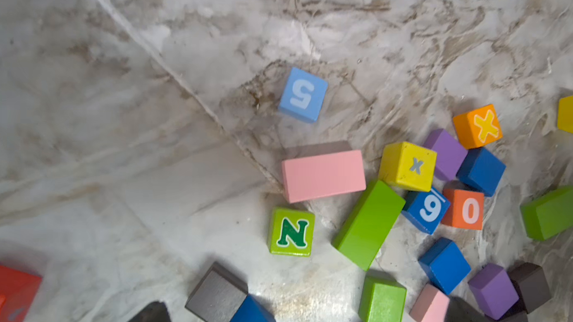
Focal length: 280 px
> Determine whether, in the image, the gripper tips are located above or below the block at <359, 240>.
below
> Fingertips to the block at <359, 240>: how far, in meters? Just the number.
0.122
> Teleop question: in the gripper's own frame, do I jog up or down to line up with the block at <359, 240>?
down
